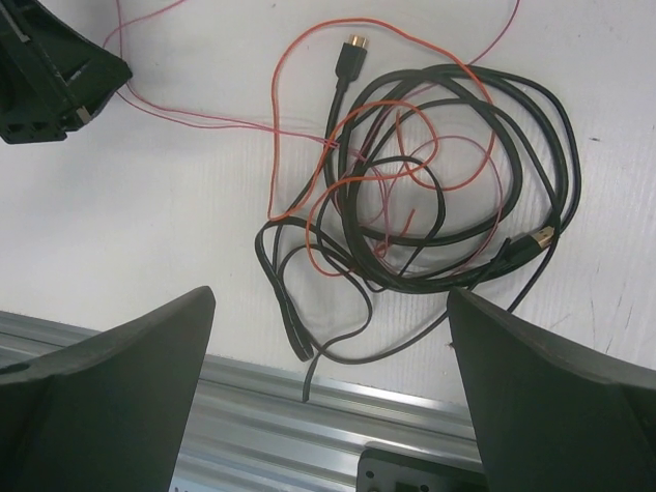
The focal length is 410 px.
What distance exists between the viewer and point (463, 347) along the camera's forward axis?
0.13 metres

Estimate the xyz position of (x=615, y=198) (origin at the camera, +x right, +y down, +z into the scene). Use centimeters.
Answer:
(16.4, -2.7, 22.6)

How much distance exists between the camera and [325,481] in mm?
322

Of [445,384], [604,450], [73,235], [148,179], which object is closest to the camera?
[604,450]

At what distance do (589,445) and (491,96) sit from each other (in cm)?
21.5

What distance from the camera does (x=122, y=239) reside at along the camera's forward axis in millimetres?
340

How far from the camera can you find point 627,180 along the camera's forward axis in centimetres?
22.3

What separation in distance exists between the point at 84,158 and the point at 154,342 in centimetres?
30.1

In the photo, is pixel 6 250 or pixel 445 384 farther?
pixel 6 250

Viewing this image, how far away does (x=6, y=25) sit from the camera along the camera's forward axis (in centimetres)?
20.0

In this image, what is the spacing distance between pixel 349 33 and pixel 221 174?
13.4 centimetres

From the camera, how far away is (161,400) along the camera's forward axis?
0.10 m

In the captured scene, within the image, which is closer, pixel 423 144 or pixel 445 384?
pixel 423 144

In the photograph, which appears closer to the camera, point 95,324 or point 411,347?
point 411,347

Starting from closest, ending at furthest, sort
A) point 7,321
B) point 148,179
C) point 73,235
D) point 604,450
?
point 604,450, point 148,179, point 73,235, point 7,321

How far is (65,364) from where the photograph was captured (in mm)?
76

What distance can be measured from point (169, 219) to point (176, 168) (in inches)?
1.62

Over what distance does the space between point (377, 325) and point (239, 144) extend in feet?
0.54

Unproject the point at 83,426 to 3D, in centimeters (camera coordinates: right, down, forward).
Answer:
(-4.5, 3.3, 7.3)

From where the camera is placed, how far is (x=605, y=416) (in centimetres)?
6.2

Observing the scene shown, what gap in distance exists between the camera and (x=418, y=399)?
291 mm

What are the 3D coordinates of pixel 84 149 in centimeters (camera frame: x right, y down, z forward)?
(-20.3, -8.1, 33.5)

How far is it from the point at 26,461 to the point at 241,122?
0.859ft
